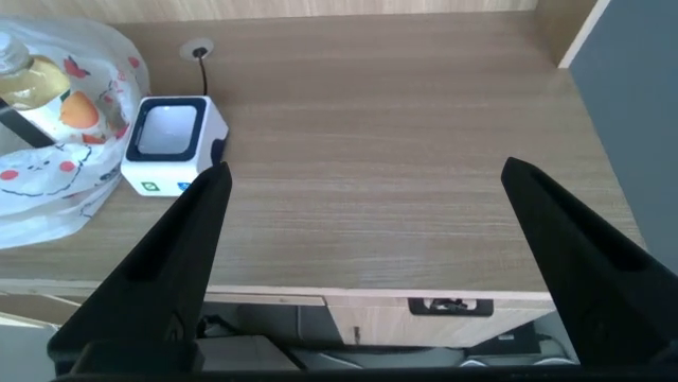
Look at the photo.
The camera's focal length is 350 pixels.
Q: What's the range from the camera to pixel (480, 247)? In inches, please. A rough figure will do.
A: approximately 15 inches
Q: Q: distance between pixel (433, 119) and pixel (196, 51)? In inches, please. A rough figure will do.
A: approximately 16 inches
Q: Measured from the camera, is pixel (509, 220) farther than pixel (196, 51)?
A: no
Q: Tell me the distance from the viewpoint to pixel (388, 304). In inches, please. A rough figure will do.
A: approximately 19 inches
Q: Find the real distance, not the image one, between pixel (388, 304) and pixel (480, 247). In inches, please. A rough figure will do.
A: approximately 6 inches
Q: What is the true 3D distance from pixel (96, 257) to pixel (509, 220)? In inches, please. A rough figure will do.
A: approximately 19 inches
